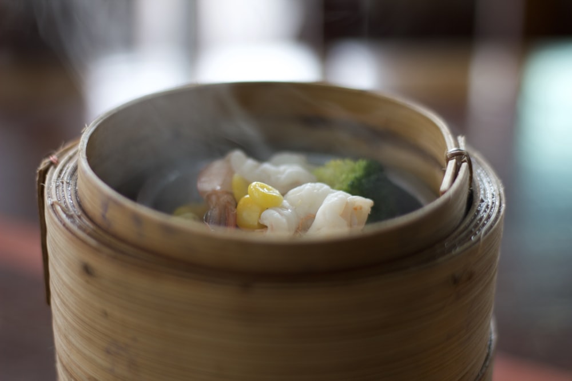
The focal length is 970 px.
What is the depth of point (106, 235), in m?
0.287
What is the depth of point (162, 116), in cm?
36.7
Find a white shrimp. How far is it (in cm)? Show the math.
Pixel: (317, 211)
Edge pixels: (261, 216), (372, 205)
Size in pixels = √((372 - 261)² + (216 - 205)²) = 112 px
Real size ≈ 3.6 cm
Distance = focal length × real size / size in pixels = 970 × 3.6 / 112 = 31.2 cm
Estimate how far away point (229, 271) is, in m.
0.271
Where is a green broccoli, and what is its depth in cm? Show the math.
Pixel: (360, 183)
Edge pixels: (326, 162), (396, 211)
Size in pixels = √((396 - 326)² + (211 - 162)²) = 85 px
Real size ≈ 3.1 cm
Distance = focal length × real size / size in pixels = 970 × 3.1 / 85 = 35.4 cm
